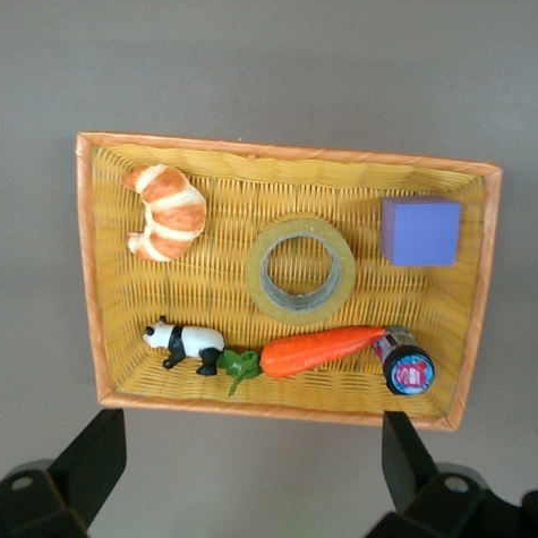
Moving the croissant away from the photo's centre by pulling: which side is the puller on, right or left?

Left.

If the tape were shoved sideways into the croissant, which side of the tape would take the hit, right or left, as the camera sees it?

Left.

